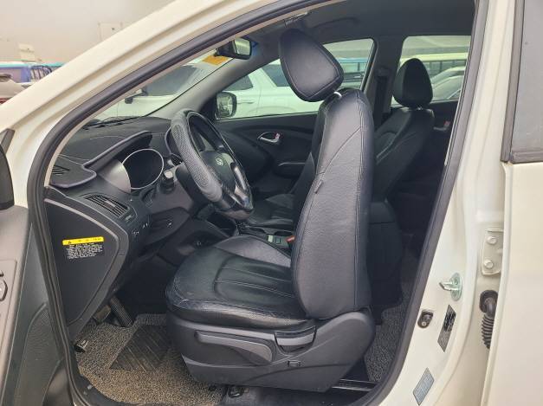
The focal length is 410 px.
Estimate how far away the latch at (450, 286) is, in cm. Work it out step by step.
Edge pixels: (445, 279), (457, 300)
True size ≈ 5.2 cm
Apparent size = sqrt((457 - 445)^2 + (300 - 279)^2) = 24 px
Distance from the camera = focal length * true size / apparent size = 410 * 5.2 / 24 = 88.8 cm
